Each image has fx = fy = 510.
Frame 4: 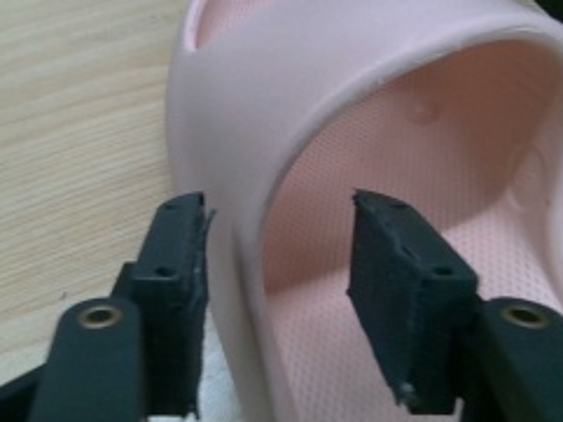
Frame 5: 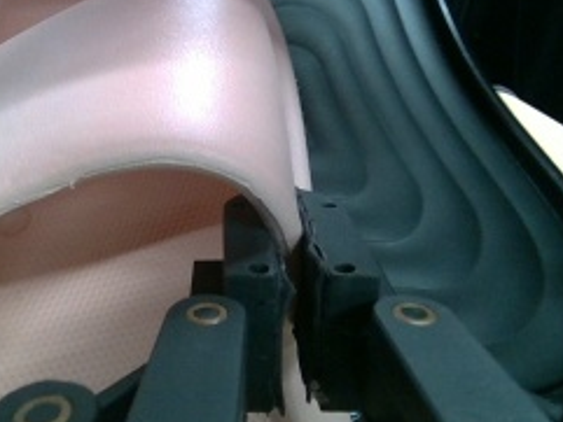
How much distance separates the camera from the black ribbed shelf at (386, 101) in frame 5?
25.6 cm.
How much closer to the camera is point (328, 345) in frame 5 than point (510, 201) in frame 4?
7.3 cm.
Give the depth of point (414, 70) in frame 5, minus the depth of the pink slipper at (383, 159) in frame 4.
9.4 cm.
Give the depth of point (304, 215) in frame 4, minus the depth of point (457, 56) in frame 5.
-9.5 cm.
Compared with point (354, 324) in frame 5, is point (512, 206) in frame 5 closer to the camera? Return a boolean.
False
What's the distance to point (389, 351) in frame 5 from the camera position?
6.7 cm.
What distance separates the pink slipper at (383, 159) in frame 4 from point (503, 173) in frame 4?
3.6 cm.
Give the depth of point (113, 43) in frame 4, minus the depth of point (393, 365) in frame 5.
15.6 cm.
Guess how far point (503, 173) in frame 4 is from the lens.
15.0 cm.
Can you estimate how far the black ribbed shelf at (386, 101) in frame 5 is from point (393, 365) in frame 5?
20.7 cm.
